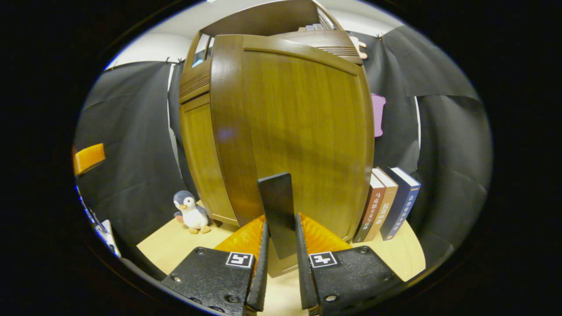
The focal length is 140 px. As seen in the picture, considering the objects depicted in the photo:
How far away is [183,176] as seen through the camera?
862 mm

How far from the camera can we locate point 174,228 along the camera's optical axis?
499 millimetres

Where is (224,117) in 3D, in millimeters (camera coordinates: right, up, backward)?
(-53, 45, -116)

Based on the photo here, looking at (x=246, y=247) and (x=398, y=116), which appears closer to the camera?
(x=246, y=247)

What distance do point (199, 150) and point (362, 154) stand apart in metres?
0.426

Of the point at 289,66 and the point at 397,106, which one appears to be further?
the point at 397,106

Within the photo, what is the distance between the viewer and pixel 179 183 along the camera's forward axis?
31.37 inches

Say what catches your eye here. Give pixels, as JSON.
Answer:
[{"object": "wooden floor", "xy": [176, 250]}]

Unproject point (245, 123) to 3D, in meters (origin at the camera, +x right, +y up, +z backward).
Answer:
(-0.035, 0.041, -0.128)

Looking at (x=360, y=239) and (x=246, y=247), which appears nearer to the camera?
(x=246, y=247)

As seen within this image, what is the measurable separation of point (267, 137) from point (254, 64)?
9.3 cm

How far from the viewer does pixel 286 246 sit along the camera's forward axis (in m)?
0.132

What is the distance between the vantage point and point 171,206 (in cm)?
74.1

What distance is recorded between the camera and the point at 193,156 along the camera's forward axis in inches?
15.27

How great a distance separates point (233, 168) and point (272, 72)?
0.125m

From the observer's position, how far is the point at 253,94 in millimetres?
124

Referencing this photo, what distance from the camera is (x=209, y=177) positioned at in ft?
1.331

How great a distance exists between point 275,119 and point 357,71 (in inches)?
9.11
